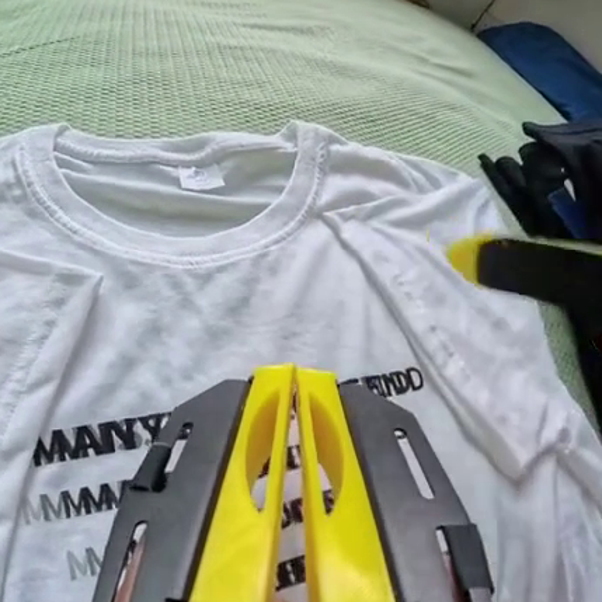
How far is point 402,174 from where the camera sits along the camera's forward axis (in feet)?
1.12

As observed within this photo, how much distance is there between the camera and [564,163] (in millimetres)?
296

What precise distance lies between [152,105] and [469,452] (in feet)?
1.12

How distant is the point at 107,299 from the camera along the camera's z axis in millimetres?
191

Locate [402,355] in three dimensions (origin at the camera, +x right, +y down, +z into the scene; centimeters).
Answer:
(6.2, 3.2, 23.7)

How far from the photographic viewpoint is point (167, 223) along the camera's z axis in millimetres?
231

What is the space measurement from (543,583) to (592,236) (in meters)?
0.28

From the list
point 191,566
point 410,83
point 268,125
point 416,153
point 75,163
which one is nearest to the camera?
point 191,566

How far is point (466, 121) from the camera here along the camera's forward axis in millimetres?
504

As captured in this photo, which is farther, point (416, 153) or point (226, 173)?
point (416, 153)

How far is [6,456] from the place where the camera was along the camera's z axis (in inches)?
5.25

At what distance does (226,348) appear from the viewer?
0.20 metres

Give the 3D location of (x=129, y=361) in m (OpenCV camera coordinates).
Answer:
(-0.083, 0.026, 0.179)

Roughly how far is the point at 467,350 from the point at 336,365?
101 millimetres

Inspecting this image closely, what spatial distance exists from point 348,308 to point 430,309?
0.06m

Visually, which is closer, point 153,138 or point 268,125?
point 153,138

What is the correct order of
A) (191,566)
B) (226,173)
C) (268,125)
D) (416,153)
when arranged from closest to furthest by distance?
(191,566), (226,173), (268,125), (416,153)

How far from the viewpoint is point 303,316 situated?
228 mm

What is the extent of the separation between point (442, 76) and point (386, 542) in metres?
0.77

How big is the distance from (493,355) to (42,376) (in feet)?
0.90

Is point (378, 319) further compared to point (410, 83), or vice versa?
point (410, 83)

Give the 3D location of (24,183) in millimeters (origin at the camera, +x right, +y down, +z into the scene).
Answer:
(-163, -80, 204)

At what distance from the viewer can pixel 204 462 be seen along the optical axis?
0.08 metres
